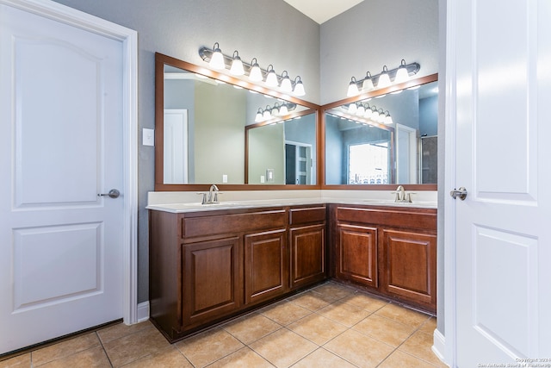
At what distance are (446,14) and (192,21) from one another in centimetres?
185

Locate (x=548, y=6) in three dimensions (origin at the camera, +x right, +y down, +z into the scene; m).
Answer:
(0.95, -0.62, 0.96)

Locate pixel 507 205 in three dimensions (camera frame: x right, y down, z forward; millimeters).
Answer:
(951, 88, 1134)

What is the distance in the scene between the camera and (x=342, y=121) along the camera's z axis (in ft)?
10.5

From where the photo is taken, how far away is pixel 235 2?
8.47 ft

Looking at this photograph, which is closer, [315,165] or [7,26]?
[7,26]

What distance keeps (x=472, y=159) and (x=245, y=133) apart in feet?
6.12

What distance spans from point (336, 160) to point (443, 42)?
179 centimetres

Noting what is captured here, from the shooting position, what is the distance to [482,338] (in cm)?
127

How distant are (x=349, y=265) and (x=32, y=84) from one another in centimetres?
272

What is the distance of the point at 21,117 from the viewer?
1.65 metres

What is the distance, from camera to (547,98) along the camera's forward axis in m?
0.97

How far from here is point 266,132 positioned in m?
2.87

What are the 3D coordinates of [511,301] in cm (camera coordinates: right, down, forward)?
(95, 47, 111)

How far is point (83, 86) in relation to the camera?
1857mm

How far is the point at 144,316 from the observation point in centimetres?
202

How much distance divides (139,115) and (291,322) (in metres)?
1.85

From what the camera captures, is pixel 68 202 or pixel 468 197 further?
pixel 68 202

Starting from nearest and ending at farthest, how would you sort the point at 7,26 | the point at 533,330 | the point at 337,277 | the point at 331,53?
the point at 533,330 < the point at 7,26 < the point at 337,277 < the point at 331,53

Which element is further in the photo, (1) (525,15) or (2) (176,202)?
(2) (176,202)

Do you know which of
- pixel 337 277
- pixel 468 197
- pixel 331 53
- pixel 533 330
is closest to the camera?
pixel 533 330

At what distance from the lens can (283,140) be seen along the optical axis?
3062 millimetres

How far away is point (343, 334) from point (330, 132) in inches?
87.3
